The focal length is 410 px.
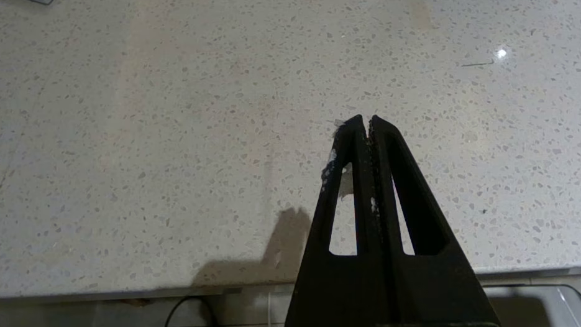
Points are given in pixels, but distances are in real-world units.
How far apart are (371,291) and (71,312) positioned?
109.6cm

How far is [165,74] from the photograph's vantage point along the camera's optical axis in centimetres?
31.1

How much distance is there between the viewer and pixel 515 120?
0.872 feet

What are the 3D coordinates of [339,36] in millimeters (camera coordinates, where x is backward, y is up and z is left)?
(-311, 99, -38)

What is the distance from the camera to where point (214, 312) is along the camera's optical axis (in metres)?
1.05

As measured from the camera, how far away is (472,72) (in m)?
0.28

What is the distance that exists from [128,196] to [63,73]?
0.12m

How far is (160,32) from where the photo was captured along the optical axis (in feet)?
1.08

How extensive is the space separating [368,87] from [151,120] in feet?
0.51

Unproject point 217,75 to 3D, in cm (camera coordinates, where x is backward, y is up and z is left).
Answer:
(-30.6, 6.6, 5.4)

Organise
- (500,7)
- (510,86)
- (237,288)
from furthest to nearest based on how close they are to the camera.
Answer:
(500,7), (510,86), (237,288)

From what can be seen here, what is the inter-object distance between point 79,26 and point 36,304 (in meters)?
0.21

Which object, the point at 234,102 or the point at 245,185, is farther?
the point at 234,102

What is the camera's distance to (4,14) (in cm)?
35.4

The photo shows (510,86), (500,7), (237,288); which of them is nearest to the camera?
(237,288)

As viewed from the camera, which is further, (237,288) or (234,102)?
(234,102)

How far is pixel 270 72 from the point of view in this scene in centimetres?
30.2

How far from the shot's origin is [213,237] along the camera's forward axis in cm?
25.5

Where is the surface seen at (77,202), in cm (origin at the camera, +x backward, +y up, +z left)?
(-27.4, -2.5, 13.6)

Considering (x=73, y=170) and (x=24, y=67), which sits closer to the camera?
(x=73, y=170)

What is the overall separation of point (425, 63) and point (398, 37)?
0.104 ft

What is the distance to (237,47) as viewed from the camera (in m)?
0.32

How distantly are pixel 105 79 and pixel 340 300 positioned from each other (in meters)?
0.29
